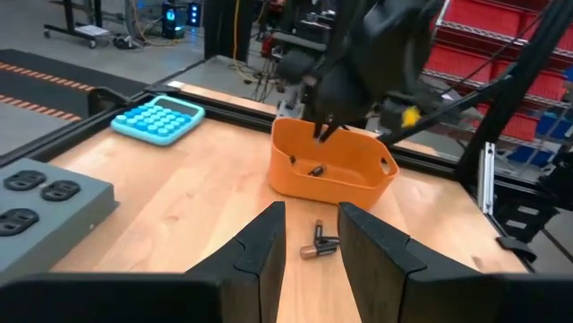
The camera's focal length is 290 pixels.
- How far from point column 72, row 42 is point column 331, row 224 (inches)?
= 179.3
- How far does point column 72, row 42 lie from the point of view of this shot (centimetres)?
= 362.9
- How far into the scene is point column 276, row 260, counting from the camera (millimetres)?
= 76
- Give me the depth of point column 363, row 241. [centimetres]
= 7.9
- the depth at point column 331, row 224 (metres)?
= 0.437
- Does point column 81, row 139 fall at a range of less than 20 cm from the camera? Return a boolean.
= False
